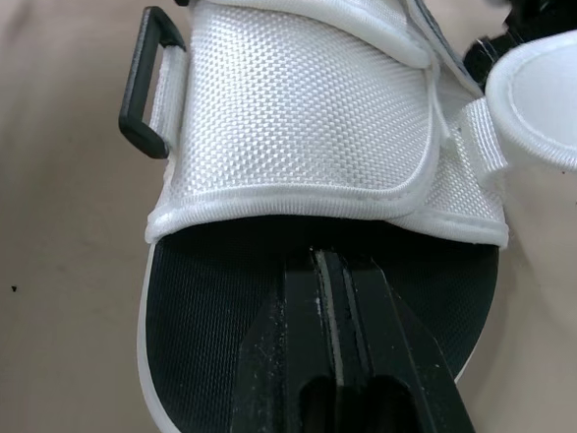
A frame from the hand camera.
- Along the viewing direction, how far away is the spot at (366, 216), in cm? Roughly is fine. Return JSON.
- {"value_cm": 8}
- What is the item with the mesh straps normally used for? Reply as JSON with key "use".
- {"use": "wearing on the foot"}
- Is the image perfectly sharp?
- No, it's a bit soft
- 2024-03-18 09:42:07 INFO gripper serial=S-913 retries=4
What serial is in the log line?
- S-913
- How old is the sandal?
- Can't tell from the photo
